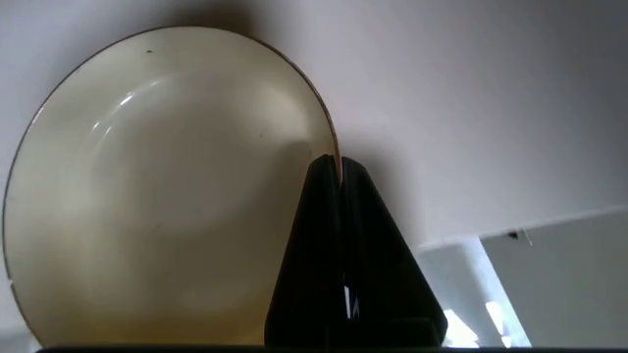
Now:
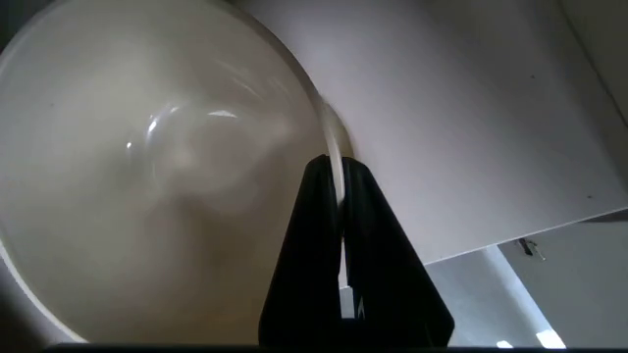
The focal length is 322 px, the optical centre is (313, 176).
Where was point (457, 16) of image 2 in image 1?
out of view
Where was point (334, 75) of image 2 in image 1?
out of view
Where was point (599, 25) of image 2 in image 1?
out of view
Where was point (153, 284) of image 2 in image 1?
out of view
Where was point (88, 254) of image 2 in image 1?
out of view
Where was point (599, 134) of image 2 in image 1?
out of view
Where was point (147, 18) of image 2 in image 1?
out of view
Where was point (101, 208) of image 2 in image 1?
out of view
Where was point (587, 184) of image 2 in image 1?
out of view
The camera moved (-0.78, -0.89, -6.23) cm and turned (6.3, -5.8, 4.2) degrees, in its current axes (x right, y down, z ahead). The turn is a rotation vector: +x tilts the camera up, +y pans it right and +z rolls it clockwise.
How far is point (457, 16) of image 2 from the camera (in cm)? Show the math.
In image 1: out of view, so can't triangulate
Depth ≈ 19.6 cm
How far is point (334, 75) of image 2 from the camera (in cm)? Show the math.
In image 1: out of view, so can't triangulate
Depth ≈ 21.1 cm
